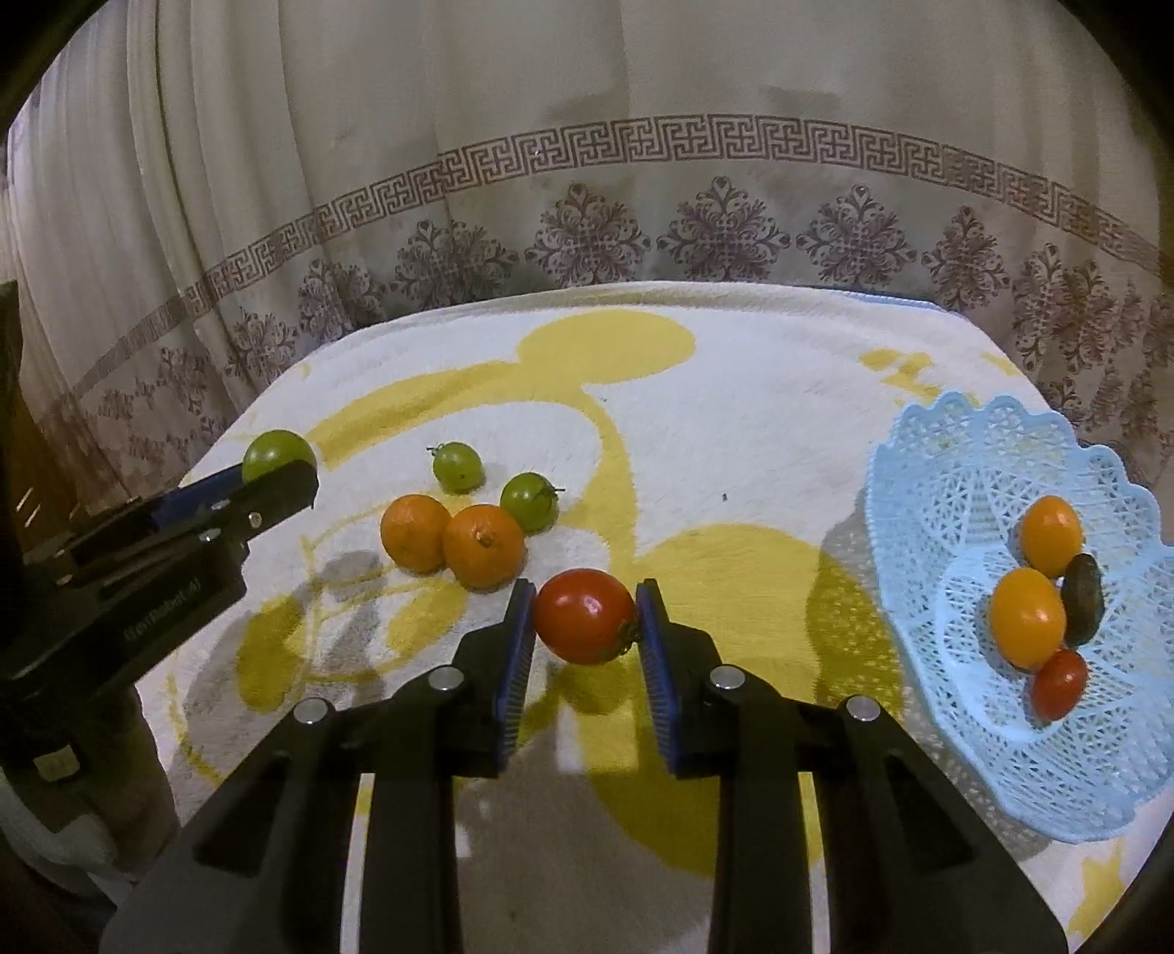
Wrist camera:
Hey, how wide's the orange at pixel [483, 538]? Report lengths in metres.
About 0.039 m
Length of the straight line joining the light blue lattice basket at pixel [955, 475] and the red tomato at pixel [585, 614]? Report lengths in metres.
About 0.197 m
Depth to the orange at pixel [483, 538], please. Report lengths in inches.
About 7.8 in
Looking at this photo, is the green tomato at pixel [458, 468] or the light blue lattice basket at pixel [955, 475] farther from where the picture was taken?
The green tomato
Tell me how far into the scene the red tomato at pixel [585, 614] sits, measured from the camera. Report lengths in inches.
About 4.5 in
